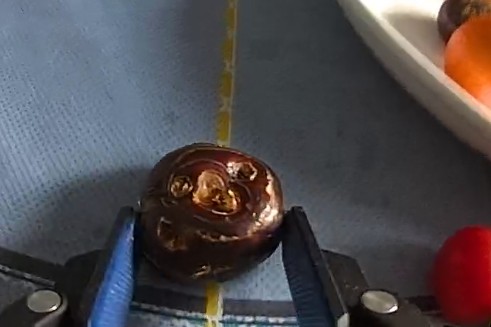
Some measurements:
1. With only rightward moves allowed in the camera's view, which of the red tomato at <474, 267> or the dark fruit at <210, 210> should be moved to close the gap between them?
[1] the red tomato [2] the dark fruit
[2]
2. If the arms must not cross, with one working from the image's left and the other from its right, which object goes to the right arm, the red tomato at <474, 267> or the dark fruit at <210, 210>?
[1] the red tomato [2] the dark fruit
[1]
